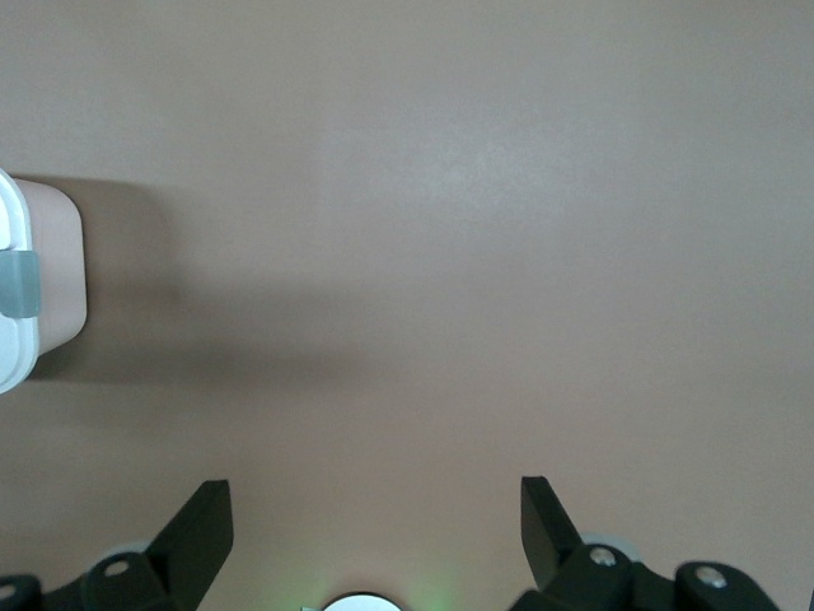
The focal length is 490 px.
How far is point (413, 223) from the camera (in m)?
0.617
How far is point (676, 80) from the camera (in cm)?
59.6
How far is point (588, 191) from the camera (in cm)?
61.8
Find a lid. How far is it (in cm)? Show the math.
Position in the image: (18, 257)
Opposite edges: (19, 190), (19, 382)
Apparent span = 382 - 190 = 192 px
Actual span ≈ 18.5 cm
Distance from the camera = focal length * actual span / apparent span = 490 * 18.5 / 192 = 47.2 cm
